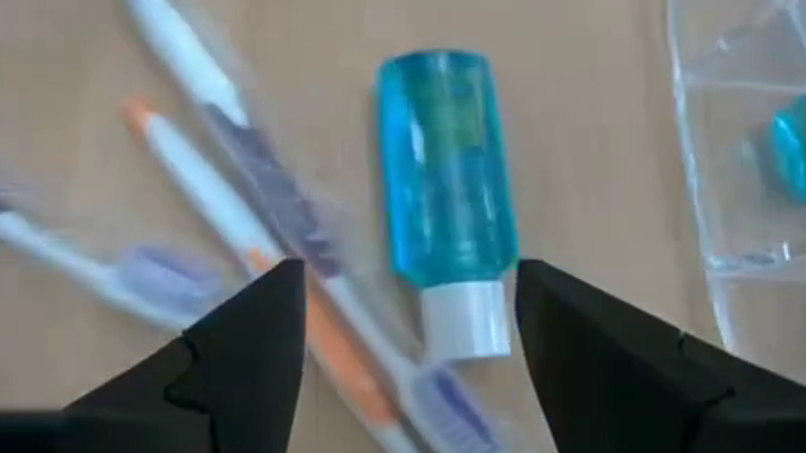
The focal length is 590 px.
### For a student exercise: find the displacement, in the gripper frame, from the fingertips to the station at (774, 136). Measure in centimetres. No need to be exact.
right 13; up 0; forward 10

